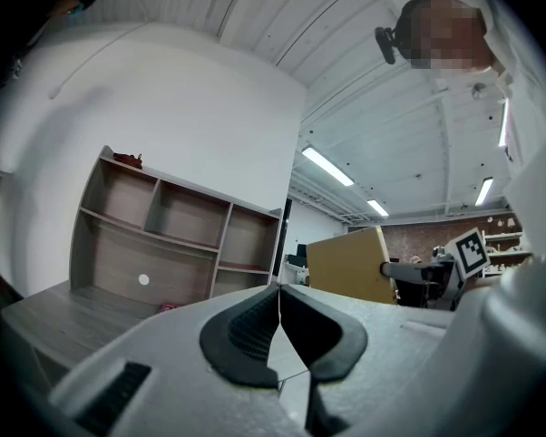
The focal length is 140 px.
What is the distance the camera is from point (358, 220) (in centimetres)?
445.4

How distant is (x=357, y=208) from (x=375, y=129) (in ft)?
10.60

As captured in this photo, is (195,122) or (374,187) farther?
(374,187)

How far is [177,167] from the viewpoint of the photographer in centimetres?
57.1

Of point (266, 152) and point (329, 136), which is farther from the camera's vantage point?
point (329, 136)

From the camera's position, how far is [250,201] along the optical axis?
75.8 cm

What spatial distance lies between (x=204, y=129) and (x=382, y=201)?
14.476 ft

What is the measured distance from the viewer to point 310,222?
14.875 feet

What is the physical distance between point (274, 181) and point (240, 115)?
0.50 meters

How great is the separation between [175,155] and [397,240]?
557.0 cm

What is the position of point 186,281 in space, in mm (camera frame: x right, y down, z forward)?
(-406, 293, 550)

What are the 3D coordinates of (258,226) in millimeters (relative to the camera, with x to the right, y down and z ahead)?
(-79, 43, 766)

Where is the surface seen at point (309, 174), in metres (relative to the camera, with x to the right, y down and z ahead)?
(0.845, -1.023, 3.020)

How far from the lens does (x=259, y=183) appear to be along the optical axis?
796mm

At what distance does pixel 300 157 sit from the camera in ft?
8.05

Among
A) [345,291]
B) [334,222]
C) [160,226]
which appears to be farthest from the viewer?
[334,222]

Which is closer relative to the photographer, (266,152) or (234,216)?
(234,216)

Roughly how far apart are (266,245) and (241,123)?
2.515 ft

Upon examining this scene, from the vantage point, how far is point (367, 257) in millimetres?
215

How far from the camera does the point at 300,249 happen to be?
3.52m

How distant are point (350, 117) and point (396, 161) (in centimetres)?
130.0

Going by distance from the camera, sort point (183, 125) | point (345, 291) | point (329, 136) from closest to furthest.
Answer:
1. point (345, 291)
2. point (183, 125)
3. point (329, 136)

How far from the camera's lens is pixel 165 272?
50.8 cm
